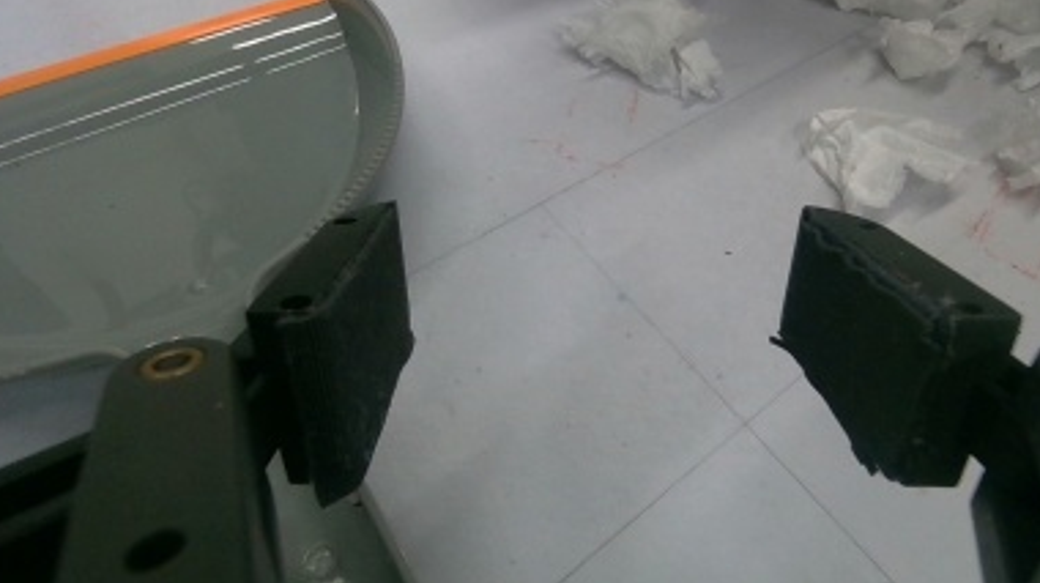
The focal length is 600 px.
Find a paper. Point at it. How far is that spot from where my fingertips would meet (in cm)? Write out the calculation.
Where the fingertips would meet: at (587, 275), depth ≈ 10.8 cm
Paper: at (866, 143), depth ≈ 21.8 cm
Forward = object depth - fingertip depth = 21.8 - 10.8 = 11.0 cm
Right of the fingertips ≈ 10.7 cm
Down from the fingertips ≈ -5.3 cm
Straight-line distance = sqrt(forward^2 + right^2 + down^2) = sqrt(11.0^2 + 10.7^2 + (-5.3)^2) = 16.2 cm
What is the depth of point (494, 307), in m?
0.176
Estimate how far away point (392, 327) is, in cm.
10.1
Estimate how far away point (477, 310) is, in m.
0.175
